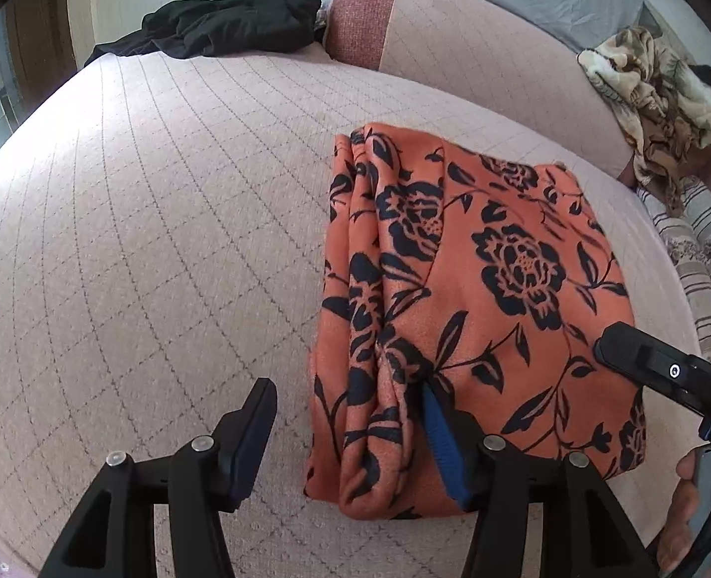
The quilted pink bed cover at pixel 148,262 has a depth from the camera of 160 mm.
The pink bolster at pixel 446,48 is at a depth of 389 mm.
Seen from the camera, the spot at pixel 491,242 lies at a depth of 161 mm.
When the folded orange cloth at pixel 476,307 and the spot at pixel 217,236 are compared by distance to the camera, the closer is the folded orange cloth at pixel 476,307.
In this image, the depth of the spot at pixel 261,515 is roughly 109 mm.
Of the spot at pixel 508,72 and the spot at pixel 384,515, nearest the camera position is the spot at pixel 384,515.
